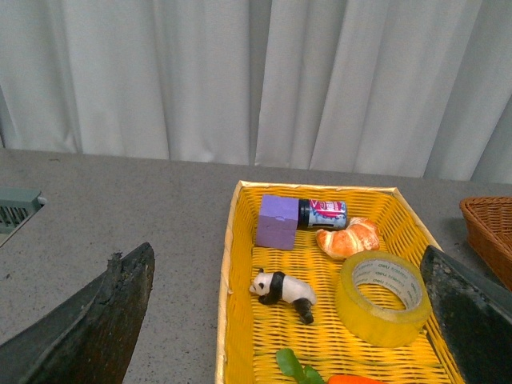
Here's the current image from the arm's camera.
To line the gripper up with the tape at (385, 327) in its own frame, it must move 0.234 m down.
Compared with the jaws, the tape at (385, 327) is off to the right.
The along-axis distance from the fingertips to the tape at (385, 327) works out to 0.152 m.
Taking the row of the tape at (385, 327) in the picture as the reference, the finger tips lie above it.
